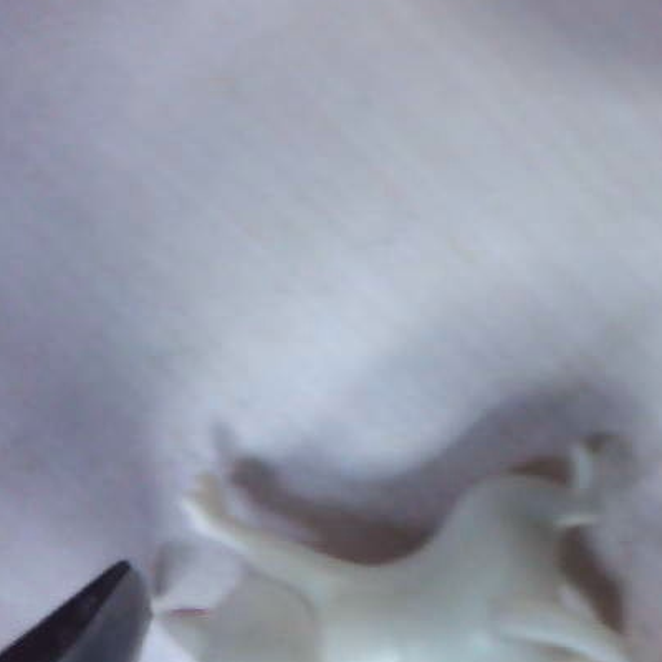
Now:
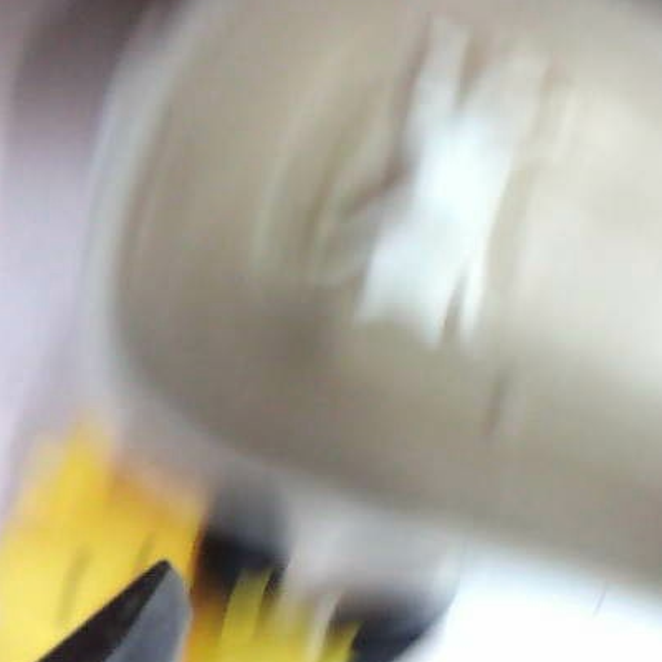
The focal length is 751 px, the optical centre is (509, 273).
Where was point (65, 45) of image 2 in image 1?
out of view
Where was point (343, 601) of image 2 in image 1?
out of view
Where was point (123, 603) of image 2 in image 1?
on the gripper
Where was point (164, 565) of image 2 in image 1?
on the gripper
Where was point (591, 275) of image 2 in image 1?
out of view
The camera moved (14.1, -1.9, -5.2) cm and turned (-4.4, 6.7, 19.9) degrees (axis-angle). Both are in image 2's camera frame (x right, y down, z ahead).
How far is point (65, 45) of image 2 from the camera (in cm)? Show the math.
Match in image 1: out of view, so can't triangulate
Depth by eye ≈ 14.9 cm
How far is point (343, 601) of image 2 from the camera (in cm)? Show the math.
Match in image 1: out of view, so can't triangulate
Depth by eye ≈ 17.5 cm
